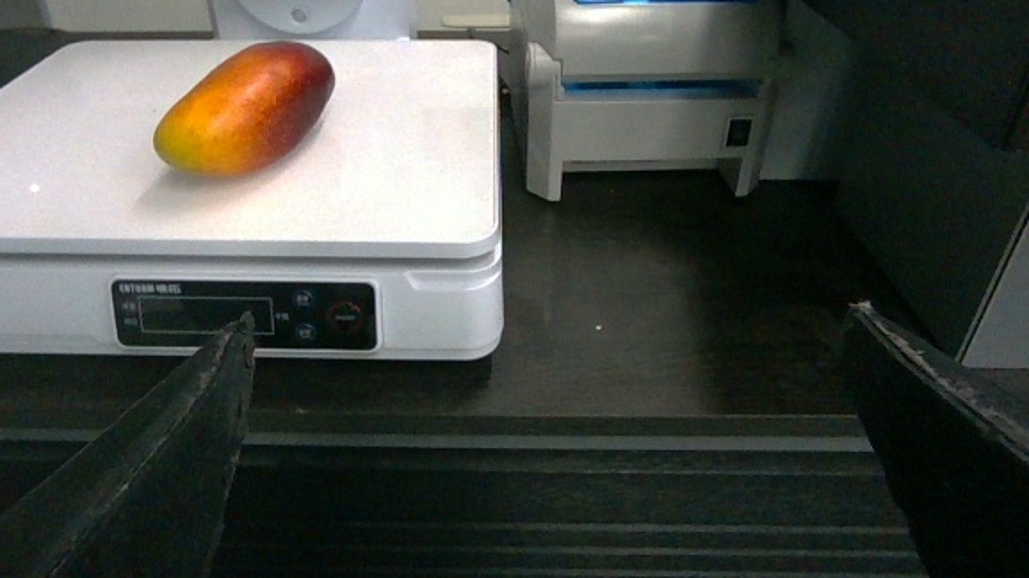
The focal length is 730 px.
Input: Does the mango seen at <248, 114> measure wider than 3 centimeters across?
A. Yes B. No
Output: A
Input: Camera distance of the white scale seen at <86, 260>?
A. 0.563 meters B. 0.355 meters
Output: B
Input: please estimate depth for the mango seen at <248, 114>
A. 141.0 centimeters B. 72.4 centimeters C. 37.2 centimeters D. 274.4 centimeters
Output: C
